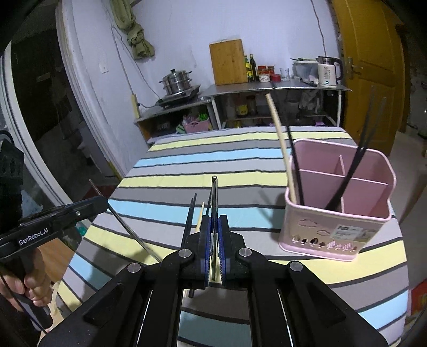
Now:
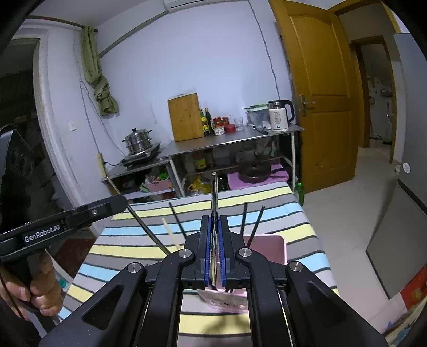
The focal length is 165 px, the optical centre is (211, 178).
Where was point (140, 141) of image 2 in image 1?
[179, 81]
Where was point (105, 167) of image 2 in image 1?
[139, 109]
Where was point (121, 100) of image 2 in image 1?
[157, 44]
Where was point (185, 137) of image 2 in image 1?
[227, 81]
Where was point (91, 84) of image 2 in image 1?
[123, 30]
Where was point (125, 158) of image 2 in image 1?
[162, 98]
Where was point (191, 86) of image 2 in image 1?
[235, 33]
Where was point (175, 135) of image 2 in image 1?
[216, 79]
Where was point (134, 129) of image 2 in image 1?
[172, 70]
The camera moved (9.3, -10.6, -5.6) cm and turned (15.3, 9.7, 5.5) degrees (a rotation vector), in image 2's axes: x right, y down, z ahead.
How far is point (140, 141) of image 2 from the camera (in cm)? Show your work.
Match in image 1: (179, 81)
Lens distortion: too large to triangulate
Depth by eye ~ 135.5 cm
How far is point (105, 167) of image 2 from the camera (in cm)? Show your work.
Match in image 1: (139, 109)
Lens distortion: too large to triangulate
Depth by eye ~ 137.5 cm
